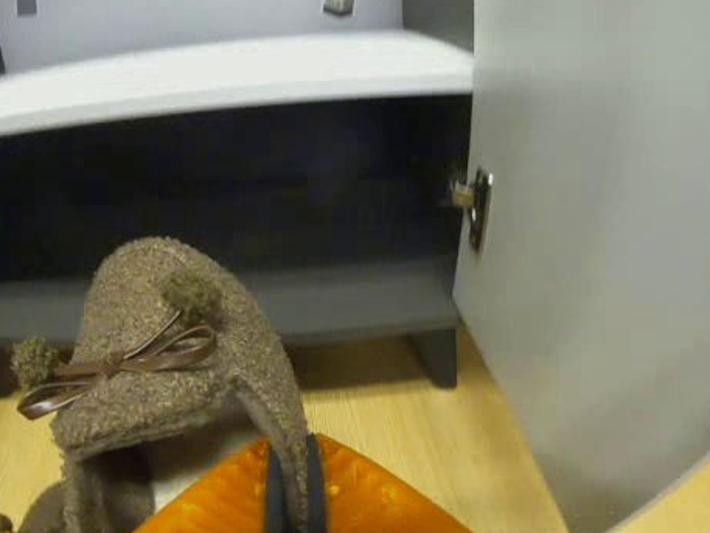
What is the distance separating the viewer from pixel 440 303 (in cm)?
41.4

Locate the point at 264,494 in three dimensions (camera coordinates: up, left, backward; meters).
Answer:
(-0.065, 0.020, -0.111)

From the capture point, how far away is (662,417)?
0.169m

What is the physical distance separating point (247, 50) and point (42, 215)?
1.177ft

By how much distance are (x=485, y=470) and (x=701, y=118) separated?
0.381 meters

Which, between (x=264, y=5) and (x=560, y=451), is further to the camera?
(x=264, y=5)

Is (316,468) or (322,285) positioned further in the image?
(322,285)

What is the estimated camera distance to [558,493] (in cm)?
25.4

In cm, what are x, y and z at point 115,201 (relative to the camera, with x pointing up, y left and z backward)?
(8.8, 30.1, -56.8)

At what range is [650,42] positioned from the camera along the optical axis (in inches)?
5.54

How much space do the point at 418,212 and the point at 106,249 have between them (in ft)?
1.124

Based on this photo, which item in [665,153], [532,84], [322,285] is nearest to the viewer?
[665,153]

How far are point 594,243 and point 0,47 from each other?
26.04 inches

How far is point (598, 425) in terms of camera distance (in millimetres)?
218

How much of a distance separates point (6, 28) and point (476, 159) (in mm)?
569

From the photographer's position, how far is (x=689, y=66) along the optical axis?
0.414 ft

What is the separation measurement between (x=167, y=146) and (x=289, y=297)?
294mm

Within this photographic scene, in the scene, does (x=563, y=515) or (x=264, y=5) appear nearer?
(x=563, y=515)

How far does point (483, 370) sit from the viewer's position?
51.6cm

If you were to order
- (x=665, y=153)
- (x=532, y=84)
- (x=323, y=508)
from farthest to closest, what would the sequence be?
(x=532, y=84) > (x=665, y=153) > (x=323, y=508)

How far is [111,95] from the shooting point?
0.938ft

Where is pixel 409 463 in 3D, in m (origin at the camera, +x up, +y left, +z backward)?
(-0.203, -0.054, -0.417)

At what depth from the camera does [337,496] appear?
11.3 centimetres
